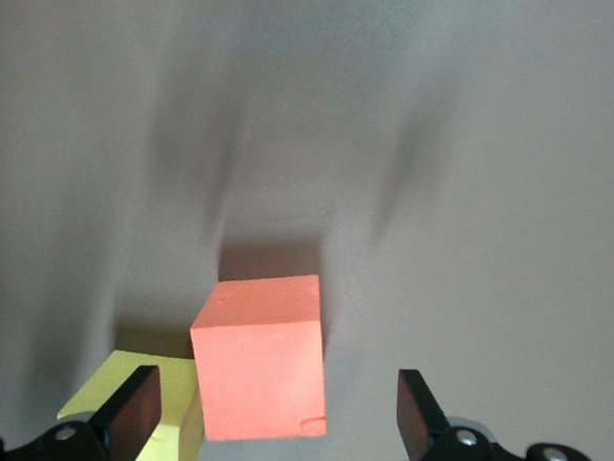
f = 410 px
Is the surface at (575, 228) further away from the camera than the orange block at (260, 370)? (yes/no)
Yes

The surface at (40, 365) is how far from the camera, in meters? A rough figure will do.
0.25 meters

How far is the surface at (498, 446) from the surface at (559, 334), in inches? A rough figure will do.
7 inches

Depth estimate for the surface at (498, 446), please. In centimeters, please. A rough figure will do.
11 centimeters

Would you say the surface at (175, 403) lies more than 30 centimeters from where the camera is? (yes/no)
No

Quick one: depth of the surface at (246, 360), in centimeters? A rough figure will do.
18 centimeters

